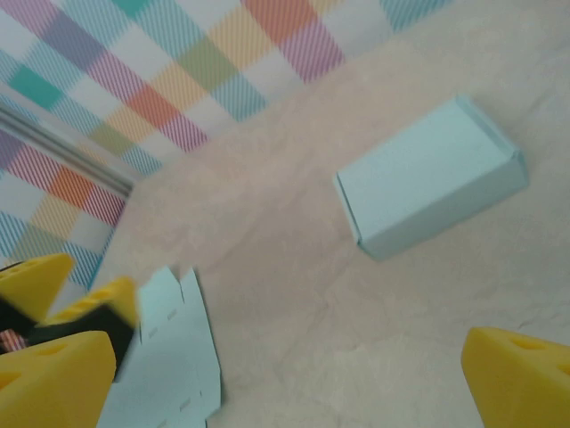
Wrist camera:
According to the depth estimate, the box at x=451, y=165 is 311 millimeters from the camera.
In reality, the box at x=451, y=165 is 108 millimeters wide.
